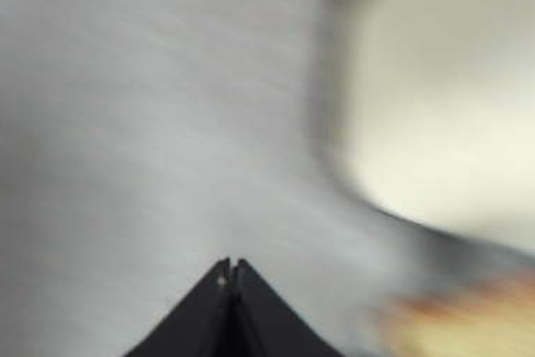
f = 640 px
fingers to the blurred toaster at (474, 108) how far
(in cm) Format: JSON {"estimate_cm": 17.8}
